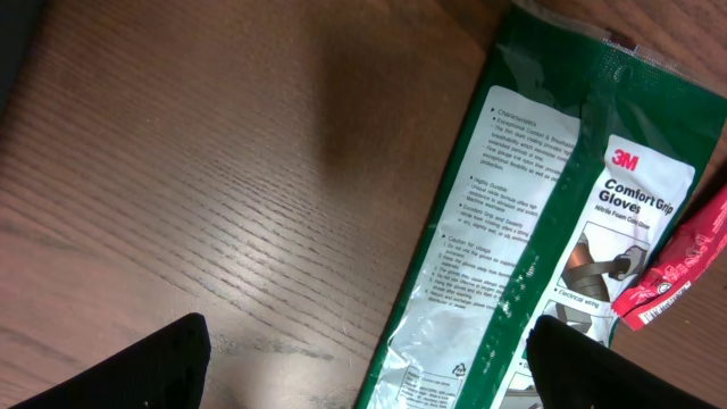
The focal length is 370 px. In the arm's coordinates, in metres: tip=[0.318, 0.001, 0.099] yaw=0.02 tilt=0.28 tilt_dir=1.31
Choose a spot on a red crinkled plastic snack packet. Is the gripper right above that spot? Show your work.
Red crinkled plastic snack packet: pixel (695, 245)
Going straight down, the gripper lands at: (348, 229)
Gap right in the picture ≈ 0.190 m
Gap up in the picture ≈ -0.006 m
Picture right, in the arm's axes = (cos(yaw), sin(yaw)) = (cos(0.02), sin(0.02)) = (1.000, 0.020)
Picture up, in the arm's axes = (-sin(yaw), cos(yaw)) = (-0.020, 1.000)
Move = gap right × picture right + gap up × picture up = 0.190 × (1.000, 0.020) + (-0.006) × (-0.020, 1.000) = (0.190, -0.002) m
New position = tip + move = (0.318, 0.001) + (0.190, -0.002) = (0.508, -0.001) m
Distance to move = √(0.190² + (-0.002)²) = 0.190 m
Lined up (within 0.02 m)? 0.190 ≥ 0.02, so no
